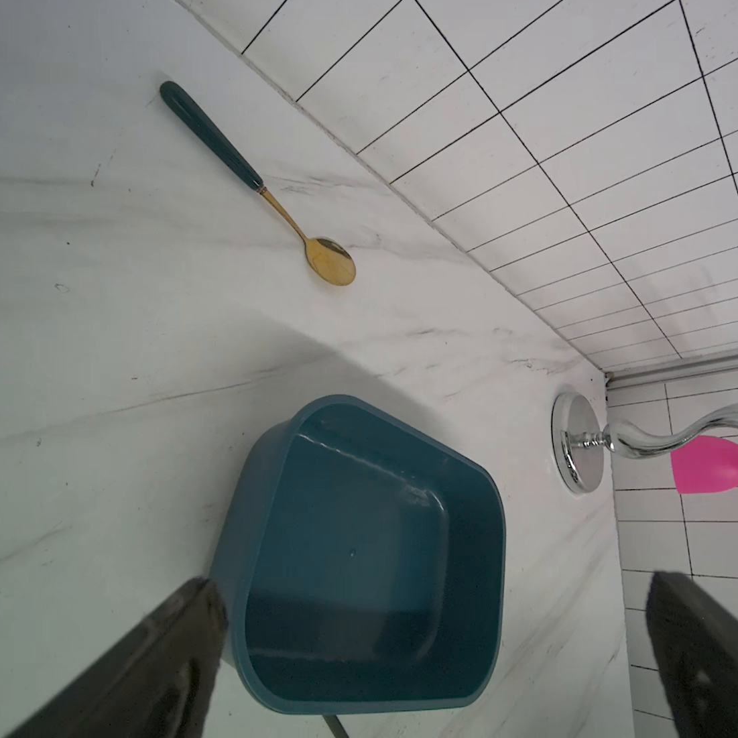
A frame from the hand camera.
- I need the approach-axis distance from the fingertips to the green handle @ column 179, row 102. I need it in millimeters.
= 296
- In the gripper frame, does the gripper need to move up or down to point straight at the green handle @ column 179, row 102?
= up
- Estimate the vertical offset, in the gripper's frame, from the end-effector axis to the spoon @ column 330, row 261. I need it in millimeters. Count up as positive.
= -37
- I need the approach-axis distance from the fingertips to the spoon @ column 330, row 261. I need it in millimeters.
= 327
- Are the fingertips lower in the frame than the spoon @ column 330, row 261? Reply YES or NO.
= YES
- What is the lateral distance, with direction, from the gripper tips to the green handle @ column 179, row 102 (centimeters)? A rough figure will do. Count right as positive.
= -17
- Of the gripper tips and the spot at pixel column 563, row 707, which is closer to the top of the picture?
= the gripper tips
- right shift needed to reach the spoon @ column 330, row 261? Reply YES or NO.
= NO
